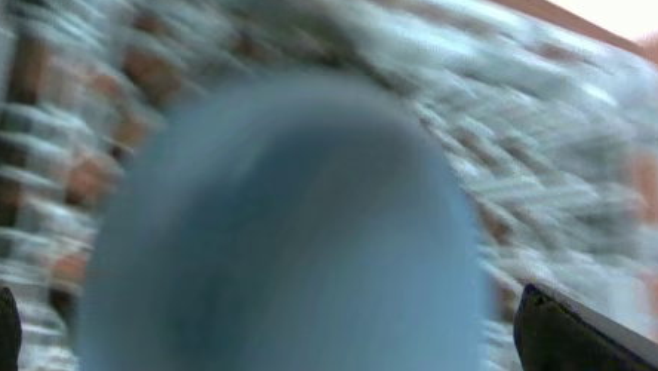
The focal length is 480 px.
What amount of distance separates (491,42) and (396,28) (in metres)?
0.076

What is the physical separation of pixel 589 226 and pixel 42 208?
414 mm

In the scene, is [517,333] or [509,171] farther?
[509,171]

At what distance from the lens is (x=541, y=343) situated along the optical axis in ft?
0.294

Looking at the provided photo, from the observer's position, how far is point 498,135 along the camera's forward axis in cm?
42.8

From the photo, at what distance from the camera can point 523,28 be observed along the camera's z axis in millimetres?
349

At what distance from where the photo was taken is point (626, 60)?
16.00 inches

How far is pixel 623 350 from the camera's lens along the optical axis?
0.076 meters

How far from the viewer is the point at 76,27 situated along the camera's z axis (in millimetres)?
267

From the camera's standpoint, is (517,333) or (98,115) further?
(98,115)

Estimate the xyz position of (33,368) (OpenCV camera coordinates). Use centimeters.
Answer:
(-15.2, 9.5, 23.7)

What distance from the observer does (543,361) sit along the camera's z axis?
0.298ft

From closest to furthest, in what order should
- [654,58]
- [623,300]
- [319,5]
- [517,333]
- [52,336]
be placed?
[517,333], [52,336], [319,5], [623,300], [654,58]

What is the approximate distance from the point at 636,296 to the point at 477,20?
0.818 feet

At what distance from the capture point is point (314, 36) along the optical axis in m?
0.339

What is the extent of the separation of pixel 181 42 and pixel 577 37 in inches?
11.64

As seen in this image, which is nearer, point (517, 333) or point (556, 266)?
point (517, 333)

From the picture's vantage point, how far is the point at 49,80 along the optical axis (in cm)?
26.0

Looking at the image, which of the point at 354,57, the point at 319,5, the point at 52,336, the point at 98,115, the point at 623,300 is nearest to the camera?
the point at 52,336

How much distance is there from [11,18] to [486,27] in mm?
304

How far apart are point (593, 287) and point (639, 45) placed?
0.332 meters

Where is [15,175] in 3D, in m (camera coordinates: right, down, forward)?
(-0.171, -0.005, 0.244)

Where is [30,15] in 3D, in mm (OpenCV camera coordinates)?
(-174, -99, 254)
